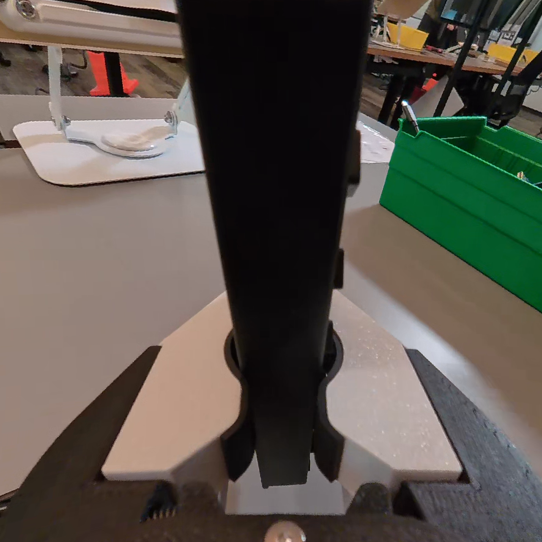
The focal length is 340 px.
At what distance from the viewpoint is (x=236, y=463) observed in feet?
0.228

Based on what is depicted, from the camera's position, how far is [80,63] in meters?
3.324

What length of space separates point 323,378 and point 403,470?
0.031 m

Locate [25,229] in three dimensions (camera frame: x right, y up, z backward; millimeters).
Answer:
(-204, 31, -307)

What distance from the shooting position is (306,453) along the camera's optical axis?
10.2 centimetres

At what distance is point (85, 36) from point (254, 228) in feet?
1.086

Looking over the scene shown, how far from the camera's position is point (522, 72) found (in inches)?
120.47

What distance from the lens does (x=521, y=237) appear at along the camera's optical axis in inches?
12.83

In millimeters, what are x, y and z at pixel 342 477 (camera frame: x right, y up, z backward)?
(16, -46, -70)

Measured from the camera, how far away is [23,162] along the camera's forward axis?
39.2cm

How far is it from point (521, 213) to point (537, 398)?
0.175 metres

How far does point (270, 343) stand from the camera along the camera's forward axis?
7.8 centimetres

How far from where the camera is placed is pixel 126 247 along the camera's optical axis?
0.310 meters

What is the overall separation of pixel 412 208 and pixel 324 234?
405mm

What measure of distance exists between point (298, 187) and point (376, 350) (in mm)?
54

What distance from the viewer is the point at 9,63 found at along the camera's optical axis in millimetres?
2961

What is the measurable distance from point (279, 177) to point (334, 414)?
0.050 metres

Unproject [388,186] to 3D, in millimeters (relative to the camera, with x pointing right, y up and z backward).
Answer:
(155, 105, -446)
